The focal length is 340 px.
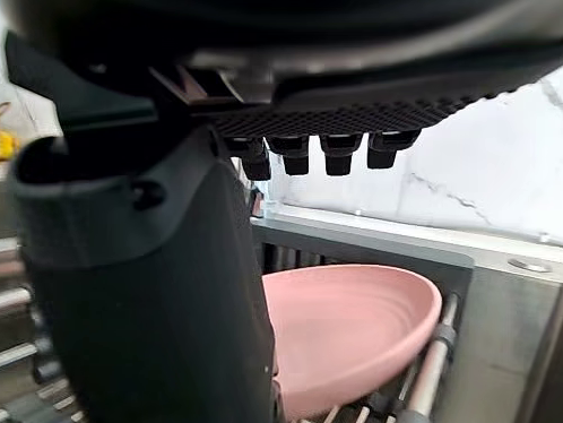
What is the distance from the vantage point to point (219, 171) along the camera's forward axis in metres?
0.063

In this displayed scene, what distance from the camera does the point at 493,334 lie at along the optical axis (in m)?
0.234

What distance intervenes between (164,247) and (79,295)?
13 millimetres

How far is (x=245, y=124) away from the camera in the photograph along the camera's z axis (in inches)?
2.93

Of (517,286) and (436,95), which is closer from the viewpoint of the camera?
(436,95)

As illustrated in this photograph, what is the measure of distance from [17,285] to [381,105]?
0.273m

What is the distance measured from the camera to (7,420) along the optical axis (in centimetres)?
18.6

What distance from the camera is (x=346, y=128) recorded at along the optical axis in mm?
80

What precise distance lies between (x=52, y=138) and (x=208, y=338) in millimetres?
39

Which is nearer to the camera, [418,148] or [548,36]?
[548,36]

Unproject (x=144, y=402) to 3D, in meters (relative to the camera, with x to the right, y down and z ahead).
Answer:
(-0.021, 0.030, 0.054)

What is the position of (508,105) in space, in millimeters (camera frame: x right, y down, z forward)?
(243, -114, 354)

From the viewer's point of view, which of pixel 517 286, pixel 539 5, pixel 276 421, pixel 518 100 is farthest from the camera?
pixel 518 100

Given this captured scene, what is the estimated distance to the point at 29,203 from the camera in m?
0.047

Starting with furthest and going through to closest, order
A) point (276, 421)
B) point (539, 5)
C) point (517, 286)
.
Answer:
point (517, 286), point (276, 421), point (539, 5)

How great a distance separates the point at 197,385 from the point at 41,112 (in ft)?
2.940

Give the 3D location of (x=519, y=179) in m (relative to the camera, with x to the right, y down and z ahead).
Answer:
(0.258, -0.035, 0.352)

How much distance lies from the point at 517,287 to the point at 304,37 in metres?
0.257

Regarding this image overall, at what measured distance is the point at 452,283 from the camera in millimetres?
250

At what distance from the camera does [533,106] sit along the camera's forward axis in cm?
34.2

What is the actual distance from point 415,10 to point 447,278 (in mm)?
247

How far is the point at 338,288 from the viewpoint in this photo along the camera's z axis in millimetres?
248

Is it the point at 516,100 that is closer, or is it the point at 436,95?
the point at 436,95
